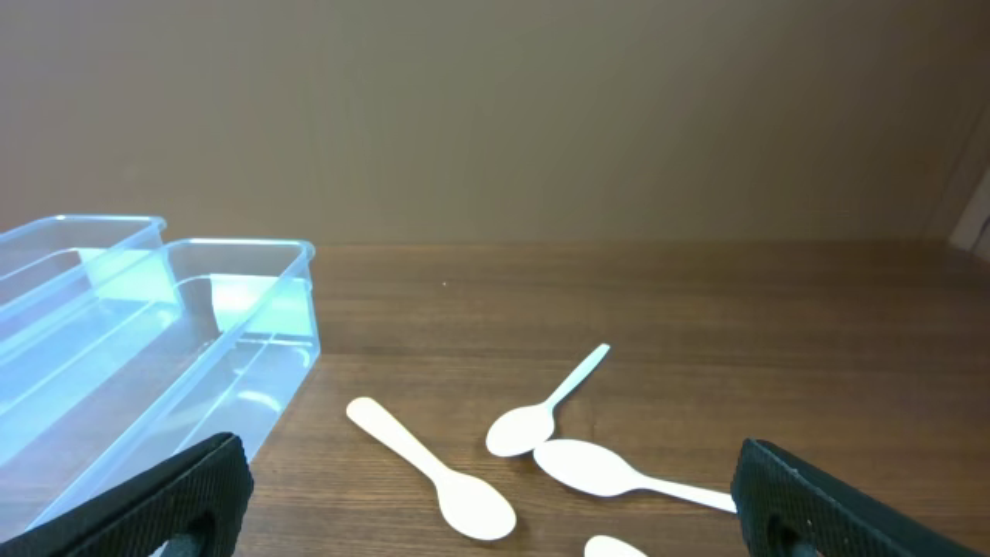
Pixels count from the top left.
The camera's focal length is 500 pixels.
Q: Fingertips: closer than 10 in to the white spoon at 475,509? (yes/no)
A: Yes.
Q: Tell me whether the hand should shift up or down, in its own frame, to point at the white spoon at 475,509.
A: Down.
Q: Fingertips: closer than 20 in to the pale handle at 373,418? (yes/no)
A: Yes.
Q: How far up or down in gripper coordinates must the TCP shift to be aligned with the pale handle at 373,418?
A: 6.8 in down.
